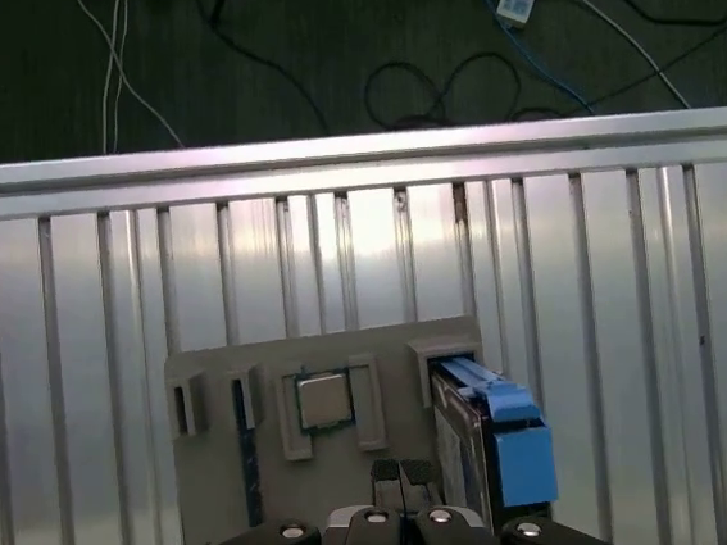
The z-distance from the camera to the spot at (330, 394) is thirty-two centimetres.
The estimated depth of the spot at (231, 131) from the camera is one hundred nineteen centimetres.
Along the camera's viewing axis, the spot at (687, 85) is one hundred twenty-two centimetres out.
